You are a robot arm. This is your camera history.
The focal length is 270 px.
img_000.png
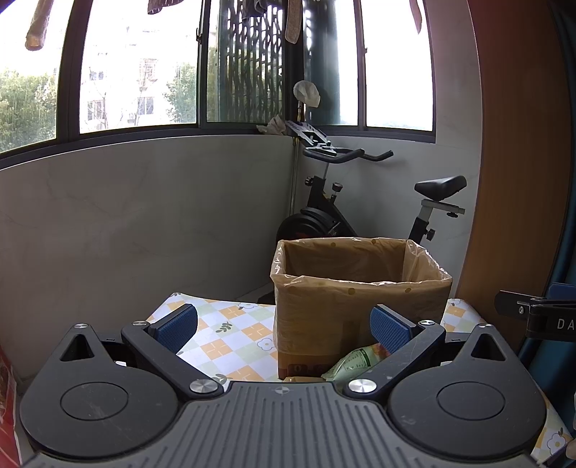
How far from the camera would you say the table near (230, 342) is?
Around 52.2 cm
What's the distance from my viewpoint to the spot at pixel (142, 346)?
Around 6.8 cm
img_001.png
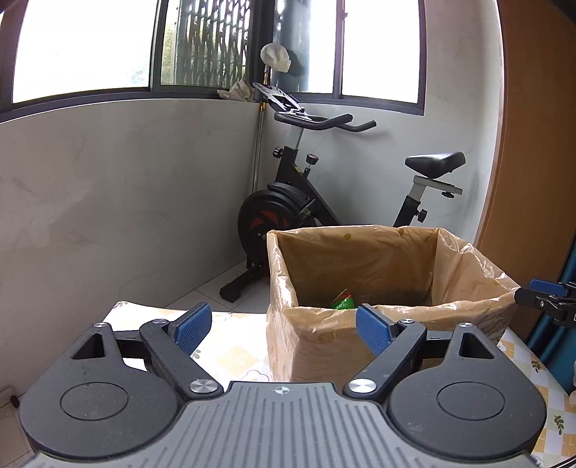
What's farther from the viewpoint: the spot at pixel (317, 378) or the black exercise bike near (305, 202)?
The black exercise bike near (305, 202)
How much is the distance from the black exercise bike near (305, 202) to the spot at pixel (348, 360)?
Around 87.2 cm
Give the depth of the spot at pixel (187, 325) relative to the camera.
Around 9.0 cm
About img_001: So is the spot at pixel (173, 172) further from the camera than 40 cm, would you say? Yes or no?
Yes
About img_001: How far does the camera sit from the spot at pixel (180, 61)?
Around 90.4 cm
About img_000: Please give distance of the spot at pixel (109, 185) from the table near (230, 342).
Around 76.7 cm
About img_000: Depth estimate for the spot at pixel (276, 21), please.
Around 124.8 cm
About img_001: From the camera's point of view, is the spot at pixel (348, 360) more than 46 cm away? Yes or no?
No
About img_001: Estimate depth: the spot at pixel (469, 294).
Around 27.0 cm
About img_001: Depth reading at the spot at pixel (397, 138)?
Around 95.0 cm
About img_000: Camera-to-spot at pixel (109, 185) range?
Around 83.3 cm
